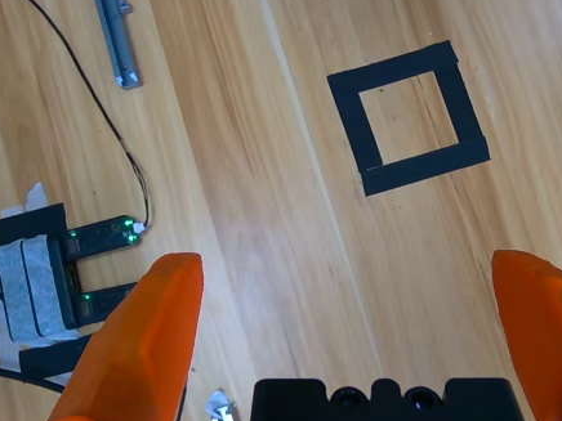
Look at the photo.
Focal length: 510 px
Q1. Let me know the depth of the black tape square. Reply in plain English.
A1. The depth of the black tape square is 40.2 cm.

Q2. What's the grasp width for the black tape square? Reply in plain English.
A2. To fit around the black tape square, the fingers should spread 10.1 cm.

